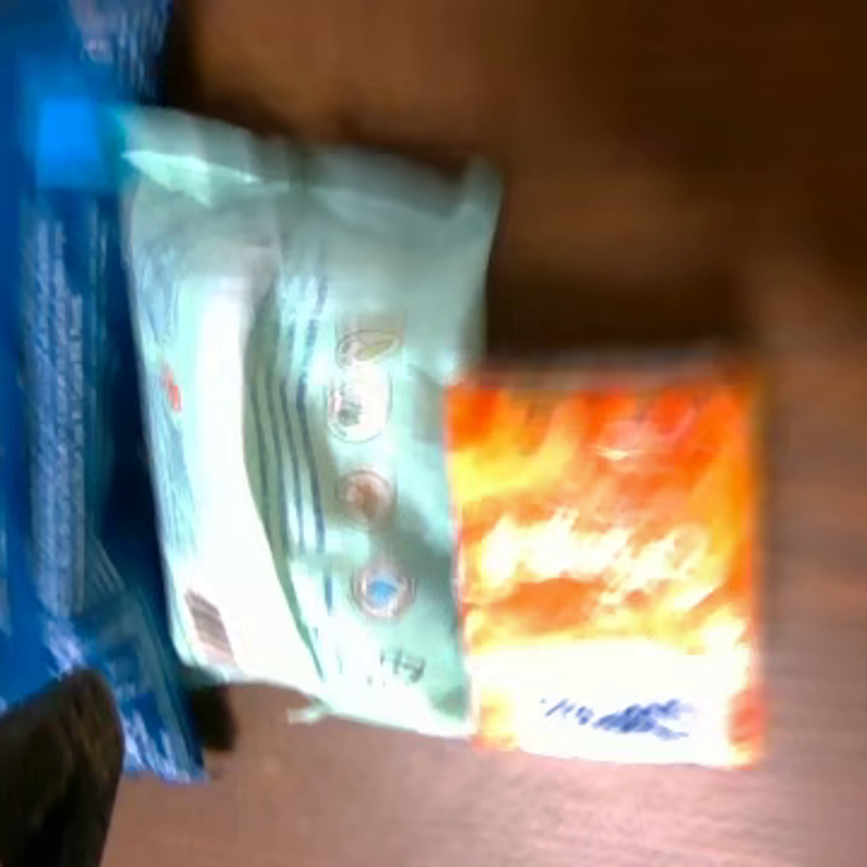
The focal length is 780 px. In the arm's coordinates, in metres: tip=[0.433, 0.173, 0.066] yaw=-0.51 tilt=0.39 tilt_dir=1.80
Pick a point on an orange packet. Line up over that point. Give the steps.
Orange packet: at (603, 458)
Where the gripper would land: (546, 589)
Offset right in the picture ≈ 0.010 m
Offset up in the picture ≈ 0.025 m
Picture right, in the arm's axes = (cos(yaw), sin(yaw)) = (cos(-0.51), sin(-0.51)) = (0.873, -0.488)
Picture up, in the arm's axes = (-sin(yaw), cos(yaw)) = (0.488, 0.873)
Move = offset right × picture right + offset up × picture up = 0.010 × (0.873, -0.488) + 0.025 × (0.488, 0.873) = (0.021, 0.017) m
New position = tip + move = (0.433, 0.173) + (0.021, 0.017) = (0.454, 0.190) m
Distance to move = √(0.021² + 0.017²) = 0.027 m
Already lined up (within 0.02 m)? 0.027 ≥ 0.02, so no
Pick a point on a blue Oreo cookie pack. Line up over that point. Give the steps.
Blue Oreo cookie pack: at (30, 59)
Where the gripper would land: (546, 589)
Offset right in the picture ≈ -0.097 m
Offset up in the picture ≈ 0.095 m
Picture right, in the arm's axes = (cos(yaw), sin(yaw)) = (cos(-0.51), sin(-0.51)) = (0.873, -0.488)
Picture up, in the arm's axes = (-sin(yaw), cos(yaw)) = (0.488, 0.873)
Move = offset right × picture right + offset up × picture up = -0.097 × (0.873, -0.488) + 0.095 × (0.488, 0.873) = (-0.038, 0.130) m
New position = tip + move = (0.433, 0.173) + (-0.038, 0.130) = (0.395, 0.303) m
Distance to move = √((-0.038)² + 0.130²) = 0.135 m
Already lined up (within 0.02 m)? 0.135 ≥ 0.02, so no
